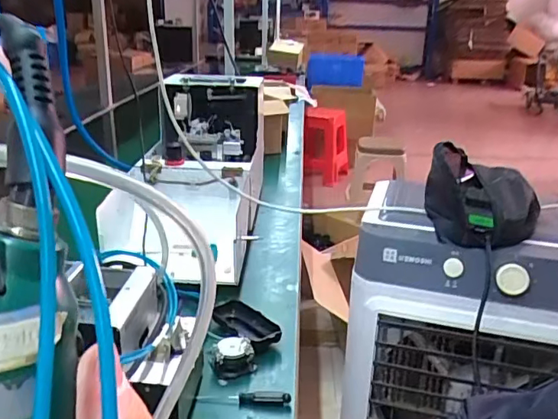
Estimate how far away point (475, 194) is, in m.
0.73
